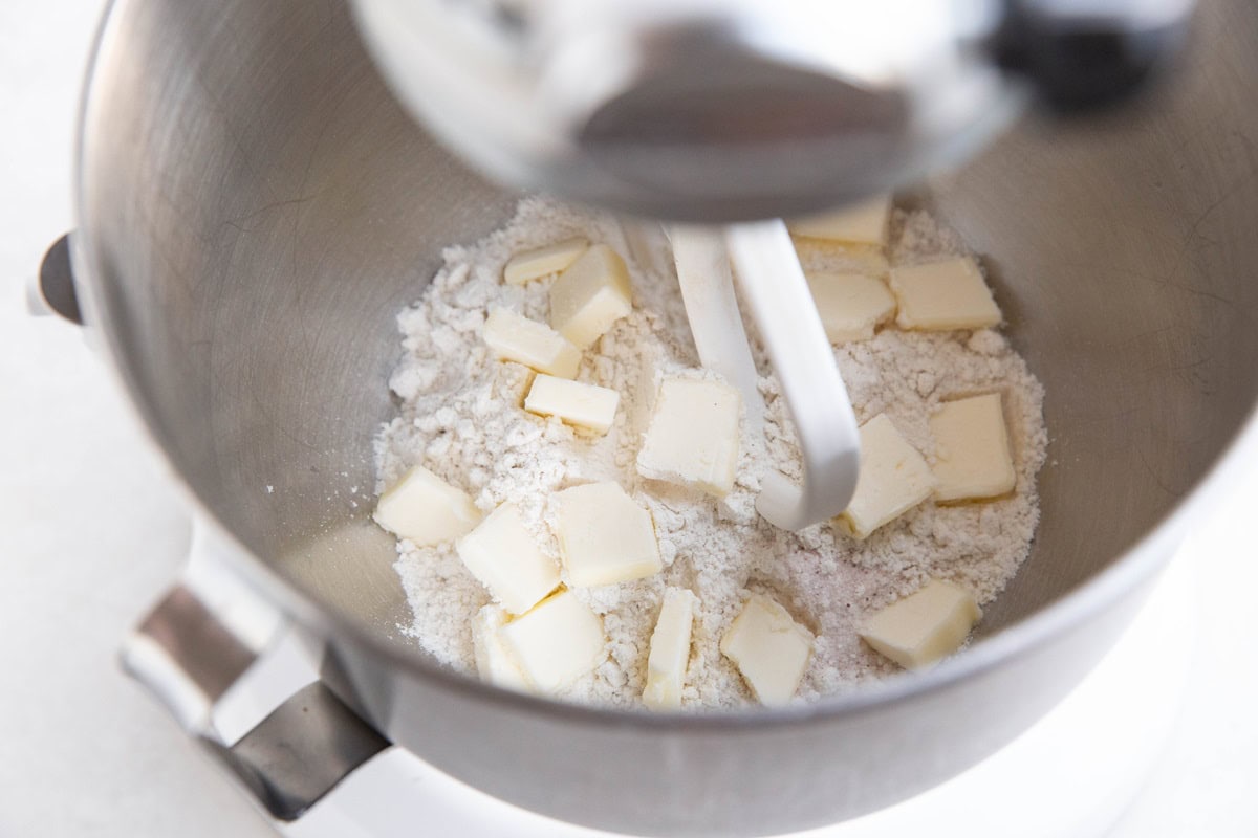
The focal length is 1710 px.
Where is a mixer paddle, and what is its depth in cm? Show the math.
Position in the image: (795, 373)
Edge pixels: (755, 222), (828, 519)
Apparent size = √((828 − 755)² + (519 − 222)²) = 306 px
Physical size ≈ 6.8 cm
Depth = focal length × physical size ÷ apparent size = 1710 × 6.8 ÷ 306 = 38.0 cm
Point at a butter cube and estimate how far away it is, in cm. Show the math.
Position in the image: (886, 479)
Edge pixels: (867, 536), (898, 431)
Apparent size = √((898 − 867)² + (536 − 431)²) = 109 px
Physical size ≈ 2.8 cm
Depth = focal length × physical size ÷ apparent size = 1710 × 2.8 ÷ 109 = 43.9 cm
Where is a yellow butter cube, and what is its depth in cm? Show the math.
Position in the image: (924, 624)
Edge pixels: (869, 644), (977, 603)
Apparent size = √((977 − 869)² + (644 − 603)²) = 116 px
Physical size ≈ 2.8 cm
Depth = focal length × physical size ÷ apparent size = 1710 × 2.8 ÷ 116 = 41.3 cm
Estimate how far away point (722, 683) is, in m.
0.410
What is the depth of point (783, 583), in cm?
43.3
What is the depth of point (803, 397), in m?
0.379
